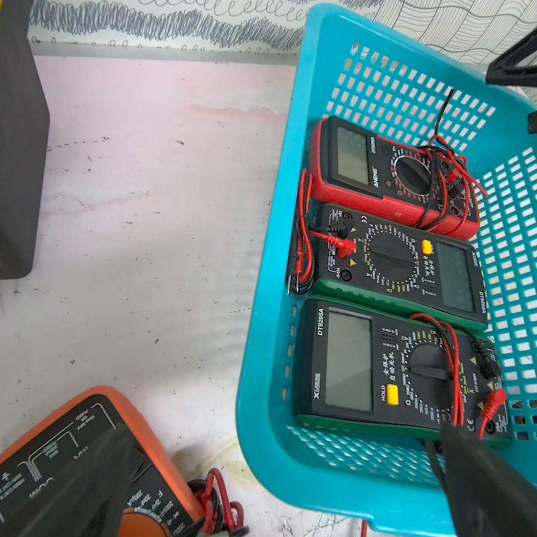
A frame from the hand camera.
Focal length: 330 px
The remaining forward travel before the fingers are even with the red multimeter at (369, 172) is 10 inches.
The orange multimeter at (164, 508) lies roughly 4 inches from the fingertips.
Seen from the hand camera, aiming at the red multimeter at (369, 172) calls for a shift up.
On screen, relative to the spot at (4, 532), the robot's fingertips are higher.
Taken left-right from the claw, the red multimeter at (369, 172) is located 3 inches right.
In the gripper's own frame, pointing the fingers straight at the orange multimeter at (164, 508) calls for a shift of 2 inches left and 4 inches down.
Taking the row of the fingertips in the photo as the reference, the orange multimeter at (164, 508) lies below it.
